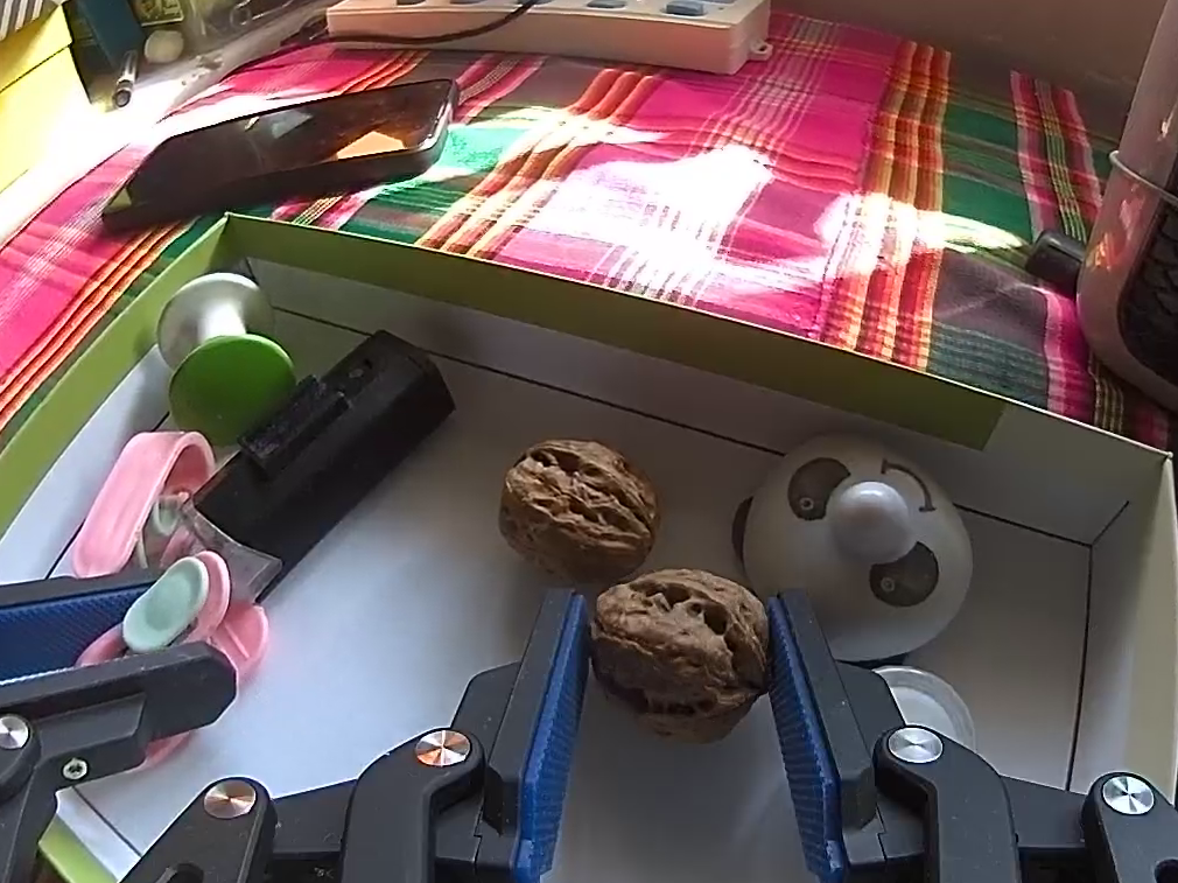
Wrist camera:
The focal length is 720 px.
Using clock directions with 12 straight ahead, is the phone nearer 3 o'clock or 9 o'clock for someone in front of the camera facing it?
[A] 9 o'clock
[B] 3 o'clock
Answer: [B] 3 o'clock
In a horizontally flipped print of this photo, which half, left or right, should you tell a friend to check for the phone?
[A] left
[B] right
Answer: [B] right
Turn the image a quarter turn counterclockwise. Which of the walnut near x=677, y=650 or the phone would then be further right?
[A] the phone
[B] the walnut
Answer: [B] the walnut
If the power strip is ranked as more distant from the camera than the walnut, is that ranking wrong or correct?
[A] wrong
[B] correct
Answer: [B] correct
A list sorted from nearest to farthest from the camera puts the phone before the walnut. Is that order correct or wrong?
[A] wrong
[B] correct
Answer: [A] wrong
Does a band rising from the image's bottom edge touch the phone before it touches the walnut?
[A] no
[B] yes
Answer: [A] no
